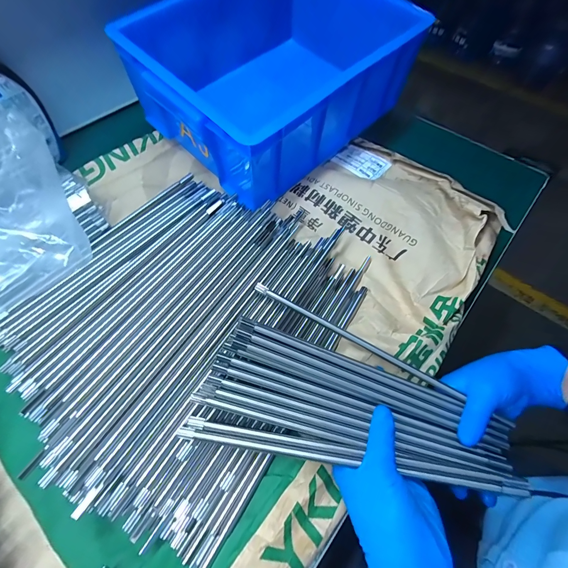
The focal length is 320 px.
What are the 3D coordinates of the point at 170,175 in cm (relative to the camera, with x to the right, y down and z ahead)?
(-16.7, -16.1, 46.5)

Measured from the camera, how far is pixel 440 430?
29.0cm

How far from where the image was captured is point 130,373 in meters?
0.309

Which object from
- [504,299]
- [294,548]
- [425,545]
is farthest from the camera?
[504,299]

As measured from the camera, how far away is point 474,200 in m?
0.374

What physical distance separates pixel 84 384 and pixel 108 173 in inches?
12.32

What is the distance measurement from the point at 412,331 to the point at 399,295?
0.044 m

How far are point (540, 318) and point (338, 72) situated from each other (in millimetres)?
1224

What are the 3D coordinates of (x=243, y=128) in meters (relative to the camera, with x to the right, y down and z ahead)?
(-0.089, -0.343, 0.698)

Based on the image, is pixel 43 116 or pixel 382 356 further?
pixel 43 116

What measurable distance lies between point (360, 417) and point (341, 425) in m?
0.020

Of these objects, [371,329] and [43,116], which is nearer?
[371,329]

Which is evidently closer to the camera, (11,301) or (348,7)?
(11,301)

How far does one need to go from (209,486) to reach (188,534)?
3.6 centimetres

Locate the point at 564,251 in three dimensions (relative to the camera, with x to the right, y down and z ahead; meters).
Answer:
(1.396, -0.160, 1.568)

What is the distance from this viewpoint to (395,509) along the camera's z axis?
21.7cm

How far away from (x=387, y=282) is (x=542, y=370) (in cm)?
17.6

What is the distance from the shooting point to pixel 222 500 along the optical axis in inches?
9.91

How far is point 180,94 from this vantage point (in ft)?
1.123

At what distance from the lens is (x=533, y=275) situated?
5.413 ft

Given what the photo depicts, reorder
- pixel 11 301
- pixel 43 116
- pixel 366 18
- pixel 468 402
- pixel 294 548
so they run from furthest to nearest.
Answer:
pixel 366 18, pixel 43 116, pixel 11 301, pixel 468 402, pixel 294 548

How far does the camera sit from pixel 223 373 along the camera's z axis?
0.257m

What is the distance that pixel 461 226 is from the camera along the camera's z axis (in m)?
0.382
